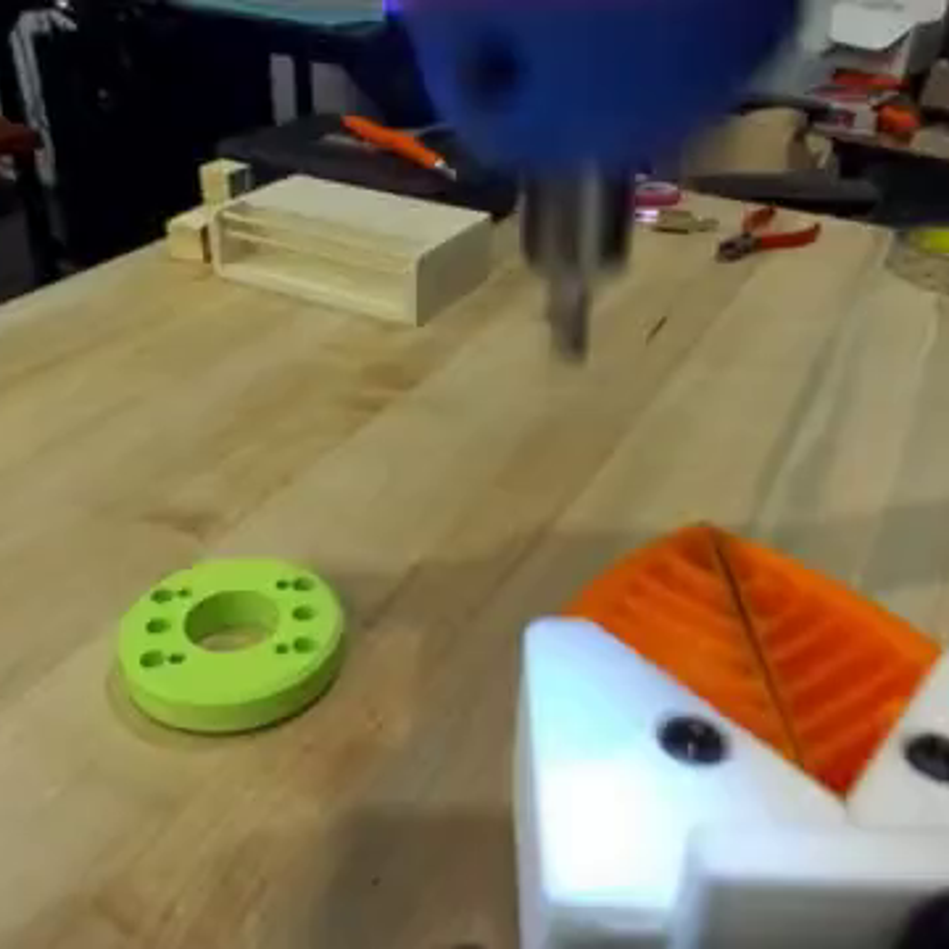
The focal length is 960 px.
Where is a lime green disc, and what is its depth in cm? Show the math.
Position in the image: (233, 631)
Edges: (119, 645), (341, 645)
Apparent size = 341 - 119 = 222 px
Actual size ≈ 8.5 cm
Depth = focal length · actual size / apparent size = 960 · 8.5 / 222 = 36.8 cm
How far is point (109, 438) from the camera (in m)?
0.542
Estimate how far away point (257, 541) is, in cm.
46.6
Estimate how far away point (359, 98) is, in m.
1.785
